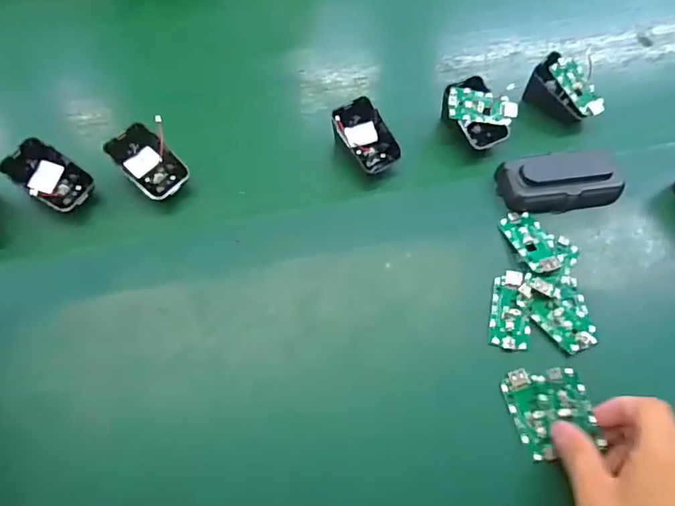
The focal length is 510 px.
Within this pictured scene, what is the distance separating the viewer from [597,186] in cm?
44.8

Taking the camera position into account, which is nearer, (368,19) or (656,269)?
(656,269)

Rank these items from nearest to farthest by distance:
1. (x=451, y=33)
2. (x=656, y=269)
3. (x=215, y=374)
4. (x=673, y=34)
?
1. (x=215, y=374)
2. (x=656, y=269)
3. (x=673, y=34)
4. (x=451, y=33)

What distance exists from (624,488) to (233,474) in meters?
0.260

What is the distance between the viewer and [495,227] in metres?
0.443

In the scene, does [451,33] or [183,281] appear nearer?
[183,281]

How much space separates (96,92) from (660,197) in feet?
2.994

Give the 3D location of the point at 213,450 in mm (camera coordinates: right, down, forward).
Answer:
(-93, 148, 380)

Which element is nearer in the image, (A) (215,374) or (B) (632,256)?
(A) (215,374)

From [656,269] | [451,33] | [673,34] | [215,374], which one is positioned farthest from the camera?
[451,33]

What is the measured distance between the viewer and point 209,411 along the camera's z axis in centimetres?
38.6

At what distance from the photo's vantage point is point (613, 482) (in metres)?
0.308

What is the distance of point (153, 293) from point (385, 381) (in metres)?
0.200

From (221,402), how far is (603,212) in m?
0.359

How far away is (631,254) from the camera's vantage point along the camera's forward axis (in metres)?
0.438

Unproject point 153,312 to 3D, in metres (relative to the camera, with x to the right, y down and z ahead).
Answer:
(-0.145, 0.047, 0.403)

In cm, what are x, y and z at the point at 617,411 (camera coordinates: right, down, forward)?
(18.9, 10.7, 34.4)

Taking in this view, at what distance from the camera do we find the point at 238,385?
15.62 inches

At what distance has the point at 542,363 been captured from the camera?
0.395 metres

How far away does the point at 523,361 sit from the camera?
395mm

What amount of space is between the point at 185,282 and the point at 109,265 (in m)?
0.069

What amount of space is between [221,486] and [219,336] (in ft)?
0.359

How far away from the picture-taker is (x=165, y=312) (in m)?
0.404
